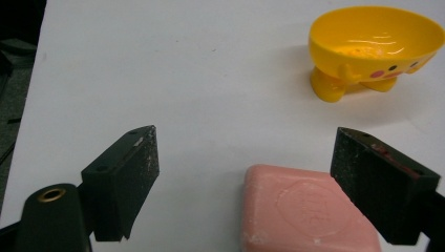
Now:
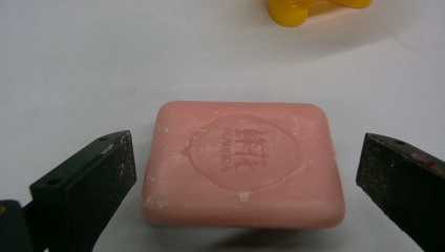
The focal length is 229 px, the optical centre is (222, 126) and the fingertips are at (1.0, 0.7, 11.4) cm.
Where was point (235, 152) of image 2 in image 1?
[308, 209]
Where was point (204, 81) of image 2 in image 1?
[267, 142]
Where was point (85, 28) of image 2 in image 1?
[171, 85]
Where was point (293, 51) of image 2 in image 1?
[332, 123]
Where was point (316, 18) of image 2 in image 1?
[349, 96]
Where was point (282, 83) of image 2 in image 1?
[326, 150]
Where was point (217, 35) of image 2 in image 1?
[274, 102]
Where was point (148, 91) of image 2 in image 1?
[225, 146]
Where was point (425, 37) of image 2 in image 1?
[432, 122]
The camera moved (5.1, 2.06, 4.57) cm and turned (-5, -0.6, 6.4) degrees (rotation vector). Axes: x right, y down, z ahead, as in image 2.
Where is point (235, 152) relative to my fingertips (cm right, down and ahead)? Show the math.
In image 1: (308, 209)
Lens distortion: small
Corrected for the turn = (308, 209) rotated by (5, 0.6, -6.4) degrees = (316, 177)
Shift in x = 316 - 235 = 81 px
Pixels from centre = 316 - 222 = 94 px
Depth = (focal length * move right - pixels from centre * move ahead) / shift = (229 * 5.1 - 94 * 4.57) / 81 = (1167.9 - 429.58) / 81 = 738.32 / 81 = 9.1 cm
Right of the camera = (x - centre x) * depth / focal length = (235 - 222) * 9.1 / 229 = 0.5 cm
Down from the camera = (y - centre y) * depth / focal length = (152 - 126) * 9.1 / 229 = 1.0 cm
From the fingertips = (right, down, depth) - fingertips = (0.5, 1.0, 9.1) - (1.0, 0.7, 11.4) = (-0.5, 0.3, -2.3) cm
If I closed now, would that point be between the fingertips? yes
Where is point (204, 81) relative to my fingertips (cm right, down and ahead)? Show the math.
In image 1: (267, 142)
Lens distortion: small
Corrected for the turn = (267, 142) rotated by (5, 0.6, -6.4) degrees = (270, 117)
Shift in x = 270 - 204 = 66 px
Pixels from centre = 270 - 222 = 48 px
Depth = (focal length * move right - pixels from centre * move ahead) / shift = (229 * 5.1 - 48 * 4.57) / 66 = (1167.9 - 219.36) / 66 = 948.54 / 66 = 14.4 cm
Right of the camera = (x - centre x) * depth / focal length = (204 - 222) * 14.4 / 229 = -1.1 cm
Down from the camera = (y - centre y) * depth / focal length = (81 - 126) * 14.4 / 229 = -2.8 cm
From the fingertips = (right, down, depth) - fingertips = (-1.1, -2.8, 14.4) - (1.0, 0.7, 11.4) = (-2.1, -3.5, 3.0) cm
If I closed now, would that point be between the fingertips? no
